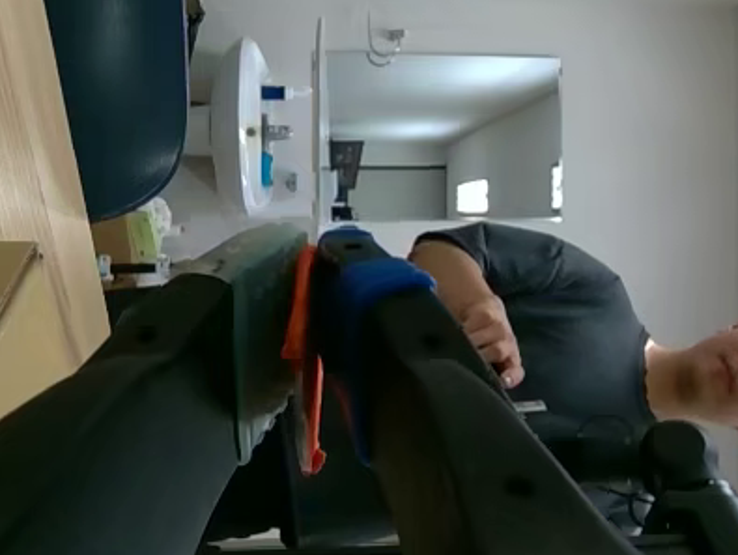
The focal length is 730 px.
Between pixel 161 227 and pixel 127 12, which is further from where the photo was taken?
pixel 161 227

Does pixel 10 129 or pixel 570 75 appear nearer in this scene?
pixel 10 129

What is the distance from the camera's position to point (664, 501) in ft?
3.07

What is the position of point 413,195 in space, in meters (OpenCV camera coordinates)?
(0.197, -0.363, 3.205)

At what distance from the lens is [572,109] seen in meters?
2.71

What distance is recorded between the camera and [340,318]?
0.343 ft

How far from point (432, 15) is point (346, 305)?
2.76 meters

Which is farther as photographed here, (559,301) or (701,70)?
(701,70)

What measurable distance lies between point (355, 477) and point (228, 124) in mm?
1650

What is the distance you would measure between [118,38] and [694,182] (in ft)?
8.58

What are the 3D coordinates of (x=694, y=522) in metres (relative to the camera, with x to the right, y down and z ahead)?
(0.397, 0.299, 0.898)

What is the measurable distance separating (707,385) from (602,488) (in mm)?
219

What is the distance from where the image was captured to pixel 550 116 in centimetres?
277.0

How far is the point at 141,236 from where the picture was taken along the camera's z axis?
2.04 metres

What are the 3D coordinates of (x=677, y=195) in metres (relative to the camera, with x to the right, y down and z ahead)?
(1.166, -0.311, 2.725)

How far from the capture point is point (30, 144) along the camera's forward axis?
0.45m

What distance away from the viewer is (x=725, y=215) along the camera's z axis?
107.38 inches

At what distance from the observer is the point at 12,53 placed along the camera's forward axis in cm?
41.5

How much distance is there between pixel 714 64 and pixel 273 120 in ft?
5.50

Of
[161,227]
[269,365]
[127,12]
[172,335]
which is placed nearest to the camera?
[172,335]

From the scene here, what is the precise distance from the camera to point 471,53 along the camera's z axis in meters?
2.69

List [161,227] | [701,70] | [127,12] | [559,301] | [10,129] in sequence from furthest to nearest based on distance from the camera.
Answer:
[701,70] > [161,227] > [559,301] > [127,12] > [10,129]

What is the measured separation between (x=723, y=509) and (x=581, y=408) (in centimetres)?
25.8
